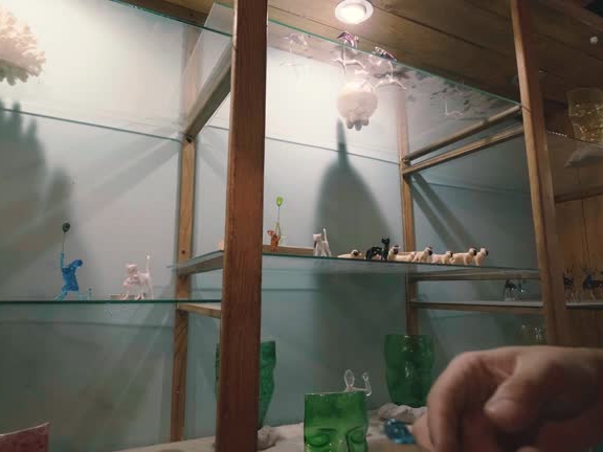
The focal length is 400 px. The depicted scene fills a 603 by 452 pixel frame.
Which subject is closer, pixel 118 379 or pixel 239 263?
pixel 239 263

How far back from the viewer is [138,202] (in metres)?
1.02

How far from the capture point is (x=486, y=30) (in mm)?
1257

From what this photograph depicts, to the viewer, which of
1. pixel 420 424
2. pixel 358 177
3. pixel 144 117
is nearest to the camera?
pixel 420 424

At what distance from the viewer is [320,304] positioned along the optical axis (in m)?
1.20

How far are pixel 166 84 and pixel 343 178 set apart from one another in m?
0.59

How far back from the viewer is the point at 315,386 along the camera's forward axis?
45.0 inches

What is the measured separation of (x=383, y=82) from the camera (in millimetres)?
1098

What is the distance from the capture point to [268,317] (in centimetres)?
112

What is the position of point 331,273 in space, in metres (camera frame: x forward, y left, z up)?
(1.21, -0.09, -0.14)

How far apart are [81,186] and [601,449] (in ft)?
3.44

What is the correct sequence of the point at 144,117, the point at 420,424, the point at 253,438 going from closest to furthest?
the point at 420,424, the point at 253,438, the point at 144,117

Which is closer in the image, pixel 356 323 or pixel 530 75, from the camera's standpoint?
pixel 530 75

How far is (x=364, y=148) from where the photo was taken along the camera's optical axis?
1354mm

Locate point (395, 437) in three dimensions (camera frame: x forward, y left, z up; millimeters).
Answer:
(882, -209, -471)

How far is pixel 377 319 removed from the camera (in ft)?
4.18

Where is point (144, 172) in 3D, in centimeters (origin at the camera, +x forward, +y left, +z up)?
(104, 40, 14)

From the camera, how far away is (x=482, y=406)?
205mm

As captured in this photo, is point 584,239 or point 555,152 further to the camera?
point 584,239

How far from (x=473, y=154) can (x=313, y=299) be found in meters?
0.66

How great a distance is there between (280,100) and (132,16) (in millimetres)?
452

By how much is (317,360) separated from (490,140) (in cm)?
79

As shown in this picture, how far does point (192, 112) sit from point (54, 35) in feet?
1.22
